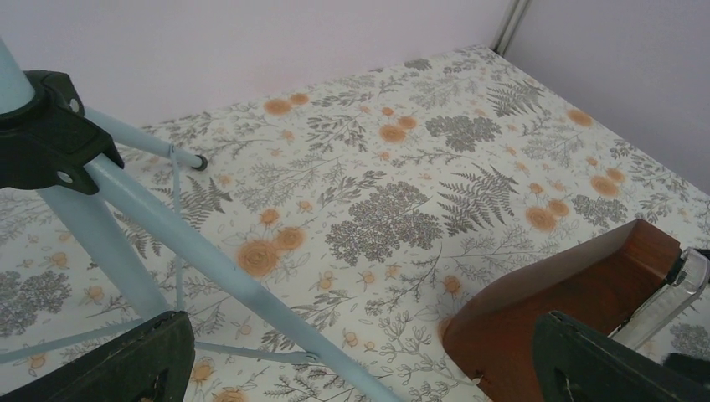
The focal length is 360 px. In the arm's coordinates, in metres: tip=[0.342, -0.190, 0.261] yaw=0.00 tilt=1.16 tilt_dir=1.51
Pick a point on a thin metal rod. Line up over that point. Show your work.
Thin metal rod: pixel (18, 94)
Going straight down, the gripper lands: below the picture
Offset right in the picture ~ -0.120 m
Offset up in the picture ~ 0.072 m
Picture right, in the arm's axes = (cos(yaw), sin(yaw)) = (cos(0.00), sin(0.00)) = (1.000, 0.000)
Picture up, in the arm's axes = (-sin(yaw), cos(yaw)) = (0.000, 1.000)
Move = offset right * picture right + offset up * picture up = -0.120 * (1.000, 0.000) + 0.072 * (0.000, 1.000) = (-0.120, 0.072) m
New position = tip + move = (0.342, -0.190) + (-0.120, 0.072) = (0.222, -0.118) m
Length of the move = sqrt((-0.120)**2 + 0.072**2) = 0.140 m
Lined up already (within 0.02 m)? 0.140 >= 0.02, so no
